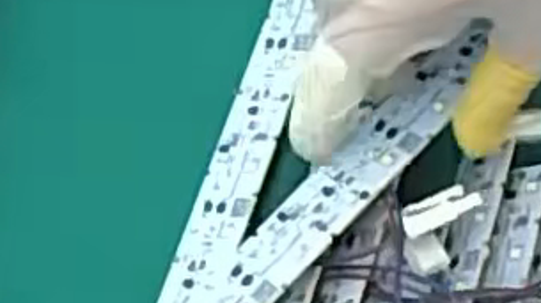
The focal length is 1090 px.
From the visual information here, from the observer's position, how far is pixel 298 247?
1.077 ft

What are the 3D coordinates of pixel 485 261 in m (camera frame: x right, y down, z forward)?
(0.068, 0.035, 0.340)

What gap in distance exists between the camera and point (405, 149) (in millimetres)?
335

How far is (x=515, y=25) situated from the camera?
0.305m

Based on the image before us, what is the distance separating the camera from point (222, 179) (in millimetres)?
362

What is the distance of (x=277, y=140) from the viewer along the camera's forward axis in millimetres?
361

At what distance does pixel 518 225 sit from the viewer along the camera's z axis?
1.133ft

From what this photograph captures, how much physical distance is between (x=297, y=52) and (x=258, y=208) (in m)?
0.061

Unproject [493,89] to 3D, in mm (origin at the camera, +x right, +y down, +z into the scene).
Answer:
(67, -19, 324)

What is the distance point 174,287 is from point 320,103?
8.0cm

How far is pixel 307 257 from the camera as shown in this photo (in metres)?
0.326

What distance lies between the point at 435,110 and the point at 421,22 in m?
0.049

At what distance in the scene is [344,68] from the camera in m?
0.308

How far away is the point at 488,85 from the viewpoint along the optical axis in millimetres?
324

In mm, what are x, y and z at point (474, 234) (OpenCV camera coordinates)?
(65, 27, 344)

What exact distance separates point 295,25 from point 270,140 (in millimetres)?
46
